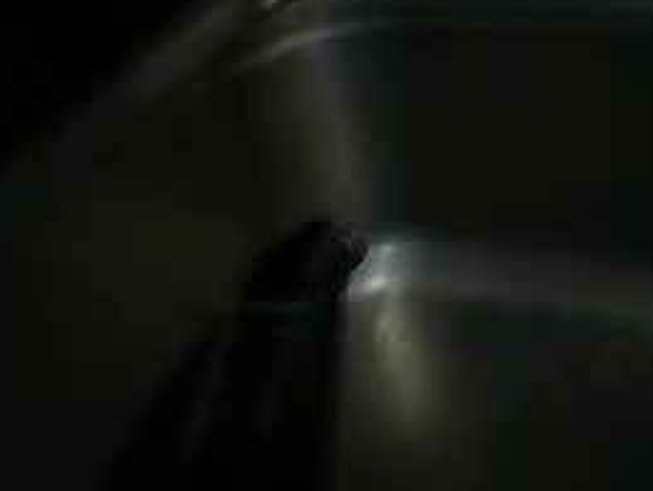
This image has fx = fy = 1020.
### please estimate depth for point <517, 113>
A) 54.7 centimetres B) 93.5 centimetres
A

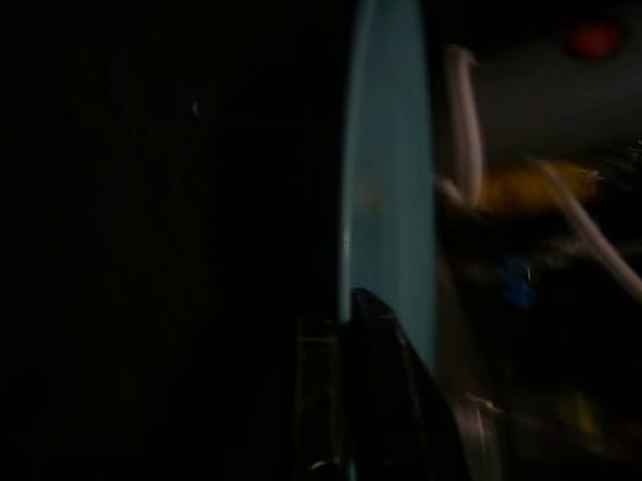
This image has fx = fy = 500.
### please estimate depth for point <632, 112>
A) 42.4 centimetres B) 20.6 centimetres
A

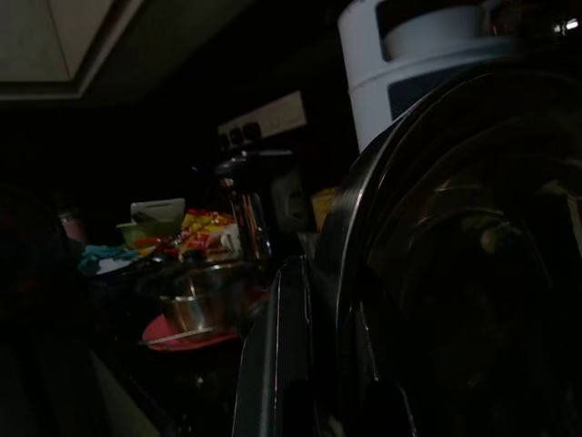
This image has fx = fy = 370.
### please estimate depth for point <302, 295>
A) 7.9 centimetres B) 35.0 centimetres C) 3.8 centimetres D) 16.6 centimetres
A

